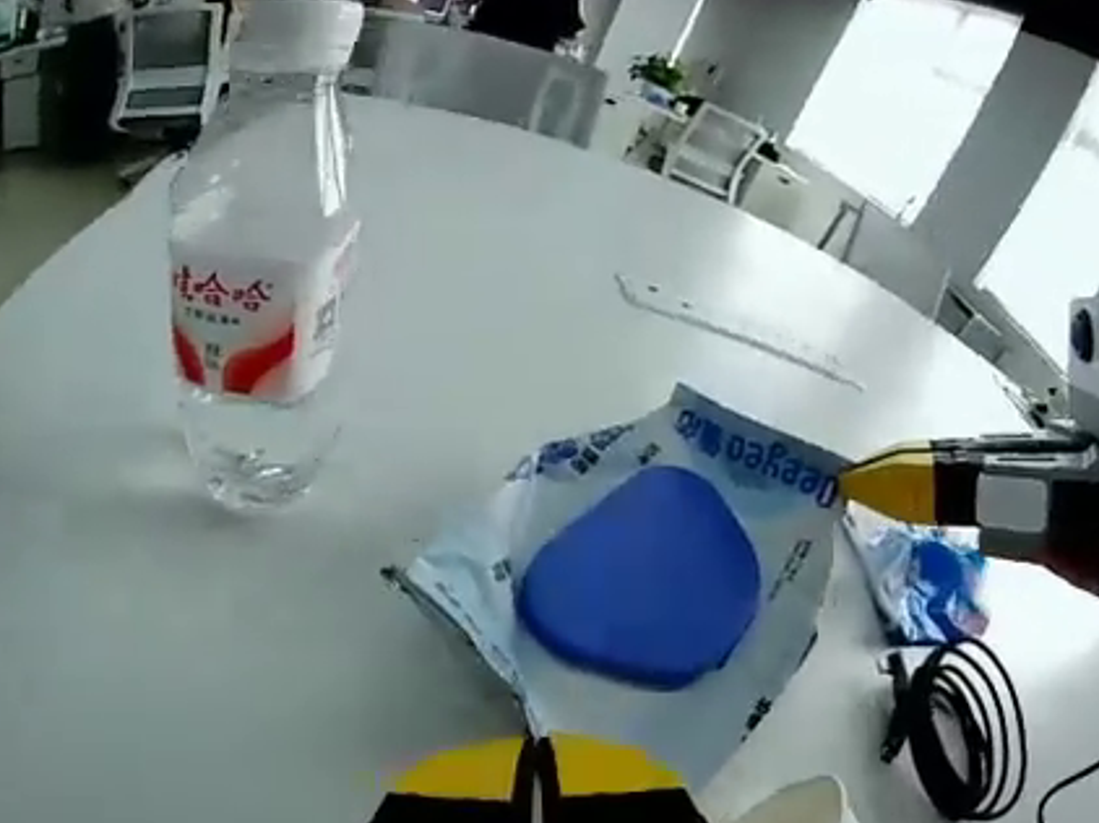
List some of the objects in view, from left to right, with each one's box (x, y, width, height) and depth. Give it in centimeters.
- clear plastic ruler: [615, 273, 250, 118], 48.9 cm
- green potted plant: [630, 55, 55, 52], 265.6 cm
- office chair: [661, 104, 107, 99], 261.9 cm
- office chair: [945, 292, 63, 75], 173.8 cm

